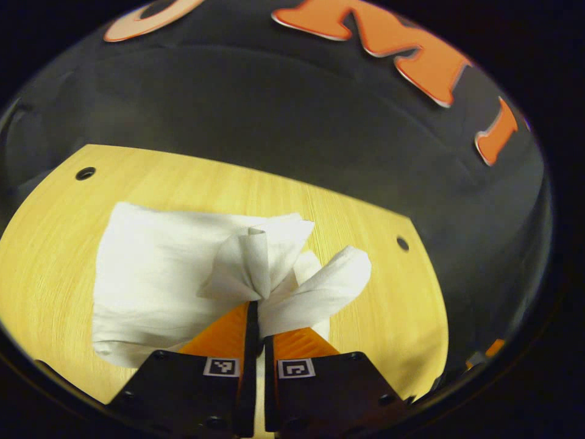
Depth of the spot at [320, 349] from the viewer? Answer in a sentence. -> The spot at [320, 349] sits 8 cm from the camera.
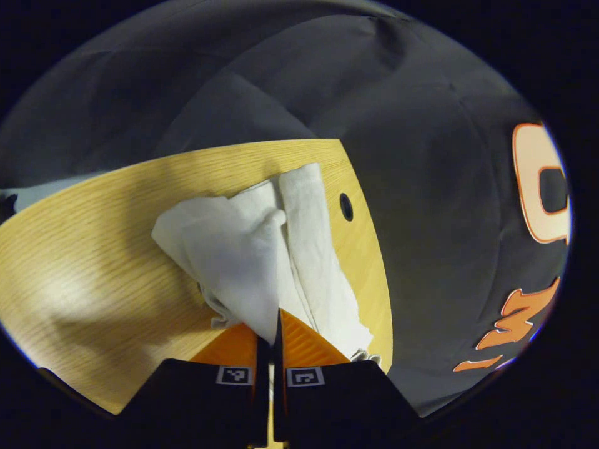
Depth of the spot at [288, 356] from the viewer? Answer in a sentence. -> The spot at [288, 356] sits 8 cm from the camera.
